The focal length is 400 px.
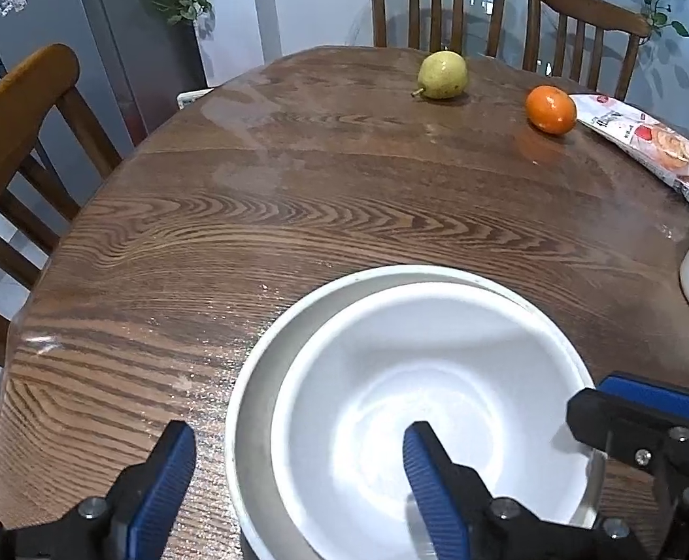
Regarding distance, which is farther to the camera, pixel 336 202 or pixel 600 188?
pixel 600 188

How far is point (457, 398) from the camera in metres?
0.167

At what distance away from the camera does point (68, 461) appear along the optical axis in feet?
0.569

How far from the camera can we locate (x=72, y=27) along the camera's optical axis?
2.269 feet

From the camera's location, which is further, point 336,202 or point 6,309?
point 6,309

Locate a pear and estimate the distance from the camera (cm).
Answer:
(442, 74), 39.5 cm

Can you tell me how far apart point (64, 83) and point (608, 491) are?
0.664 meters

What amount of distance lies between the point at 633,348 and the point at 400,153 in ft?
0.824

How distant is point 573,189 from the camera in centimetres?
33.1

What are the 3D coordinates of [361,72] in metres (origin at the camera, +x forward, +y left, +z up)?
(0.483, -0.027, 0.277)

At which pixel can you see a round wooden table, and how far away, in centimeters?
(369, 214), 29.7 centimeters

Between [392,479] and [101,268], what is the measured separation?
0.839 ft

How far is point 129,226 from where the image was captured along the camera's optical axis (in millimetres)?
297

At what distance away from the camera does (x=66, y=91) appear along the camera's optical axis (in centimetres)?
38.9

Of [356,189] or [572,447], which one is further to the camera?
[356,189]

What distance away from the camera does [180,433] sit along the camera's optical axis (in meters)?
0.101

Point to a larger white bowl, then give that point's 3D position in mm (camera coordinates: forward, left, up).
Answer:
(257,423), at (130, 30, -49)

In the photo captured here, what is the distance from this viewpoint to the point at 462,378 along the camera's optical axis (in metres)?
0.169

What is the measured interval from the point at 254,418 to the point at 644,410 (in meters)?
0.128

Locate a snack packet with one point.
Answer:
[656, 148]

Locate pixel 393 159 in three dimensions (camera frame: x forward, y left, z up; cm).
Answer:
(34.3, -4.4, 10.7)
